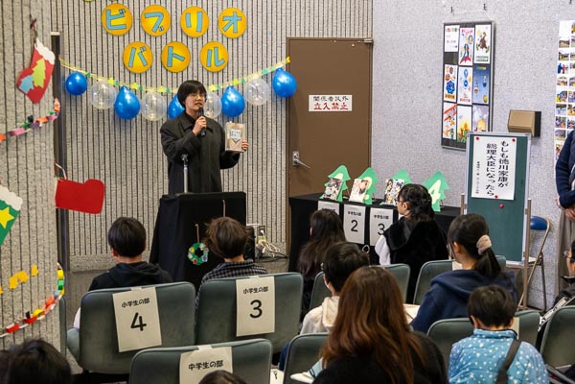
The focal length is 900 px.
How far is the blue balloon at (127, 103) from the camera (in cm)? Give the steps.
Edge pixels: (124, 86), (124, 120)
True size ≈ 31.7 cm
Apparent size = 120 - 86 = 34 px
Depth = focal length · true size / apparent size = 900 · 31.7 / 34 = 839.1 cm
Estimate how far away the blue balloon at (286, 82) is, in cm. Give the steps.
Edge pixels: (281, 67), (281, 98)
True size ≈ 30.7 cm
Apparent size = 98 - 67 = 31 px
Depth = focal length · true size / apparent size = 900 · 30.7 / 31 = 891.3 cm
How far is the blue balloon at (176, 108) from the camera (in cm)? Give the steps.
Edge pixels: (175, 94), (175, 117)
True size ≈ 22.6 cm
Apparent size = 117 - 94 = 23 px
Depth = focal length · true size / apparent size = 900 · 22.6 / 23 = 884.3 cm
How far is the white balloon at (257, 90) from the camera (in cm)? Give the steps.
Edge pixels: (257, 77), (257, 106)
True size ≈ 28.9 cm
Apparent size = 106 - 77 = 29 px
Depth = focal length · true size / apparent size = 900 · 28.9 / 29 = 896.9 cm
